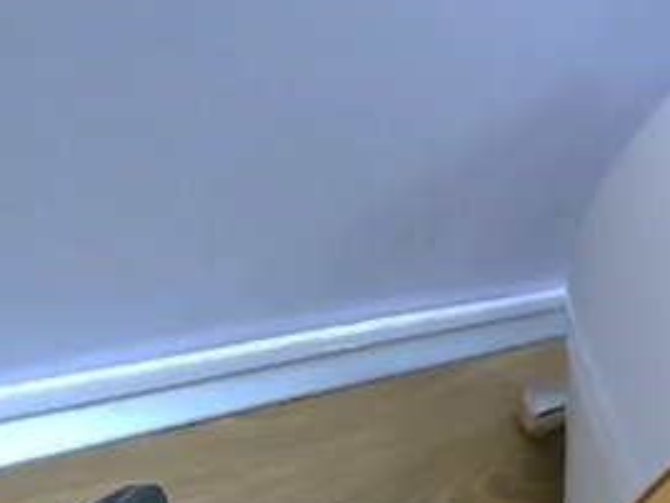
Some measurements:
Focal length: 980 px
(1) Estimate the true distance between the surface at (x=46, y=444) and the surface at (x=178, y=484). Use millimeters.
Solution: approx 44 millimeters
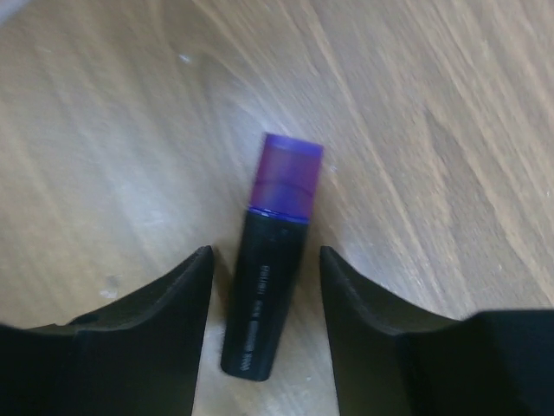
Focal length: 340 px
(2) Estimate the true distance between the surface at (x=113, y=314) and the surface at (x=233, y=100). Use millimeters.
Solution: approx 106 millimeters
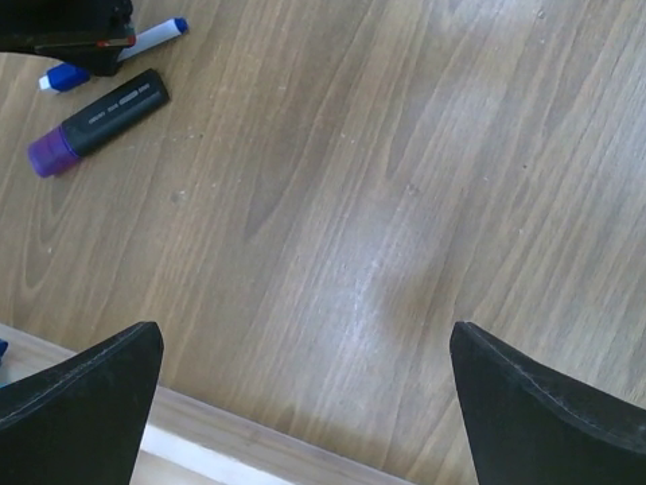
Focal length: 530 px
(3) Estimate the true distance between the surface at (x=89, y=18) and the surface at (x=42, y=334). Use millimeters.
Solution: approx 228 millimeters
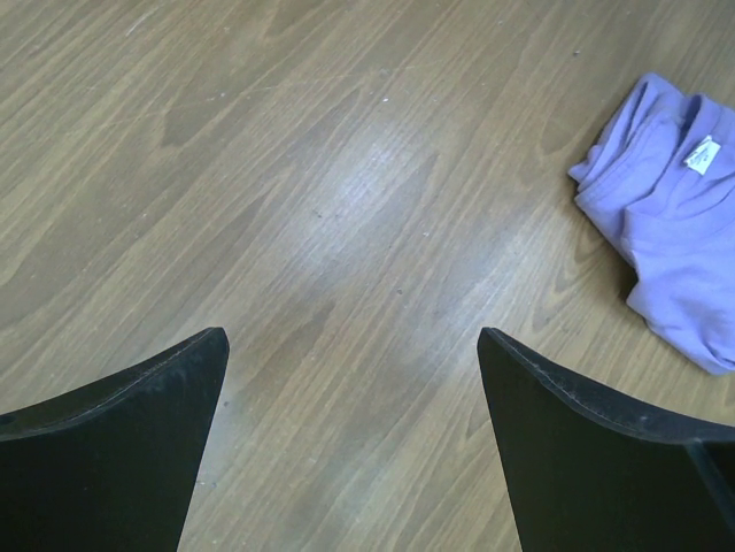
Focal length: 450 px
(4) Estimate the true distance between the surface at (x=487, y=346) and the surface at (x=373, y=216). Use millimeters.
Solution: approx 190 millimeters
